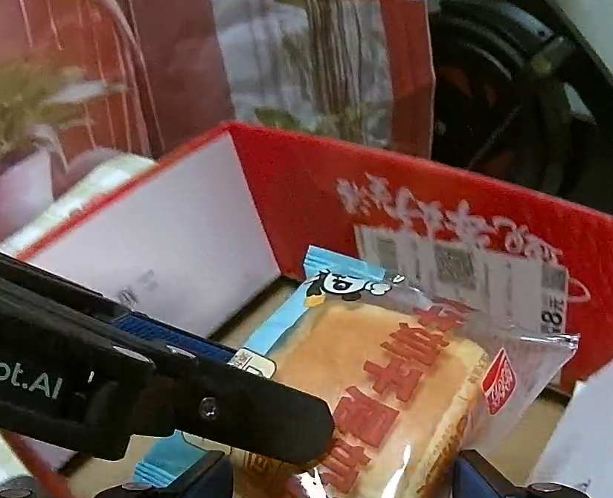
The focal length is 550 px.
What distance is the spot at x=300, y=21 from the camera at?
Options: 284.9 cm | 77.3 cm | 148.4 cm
77.3 cm
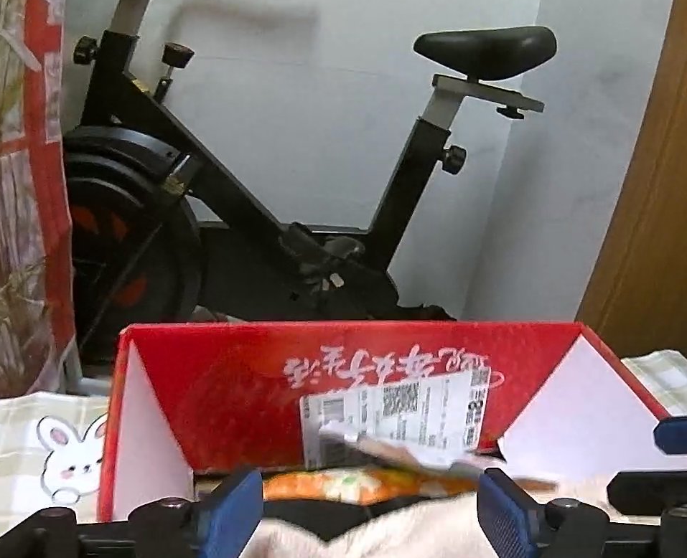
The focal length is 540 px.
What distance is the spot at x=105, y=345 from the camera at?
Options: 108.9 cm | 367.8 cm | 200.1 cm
108.9 cm
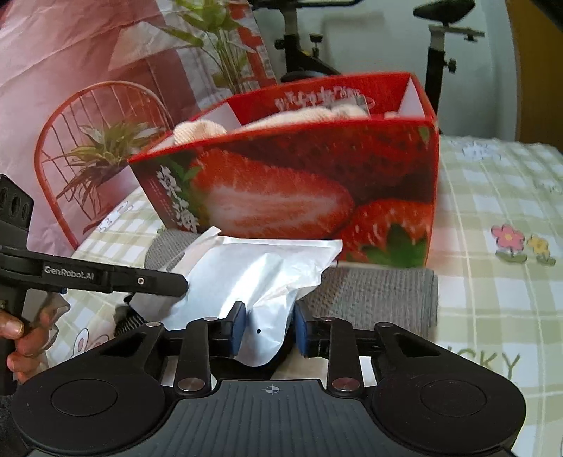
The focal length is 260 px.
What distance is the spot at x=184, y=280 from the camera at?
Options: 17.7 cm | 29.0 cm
17.7 cm
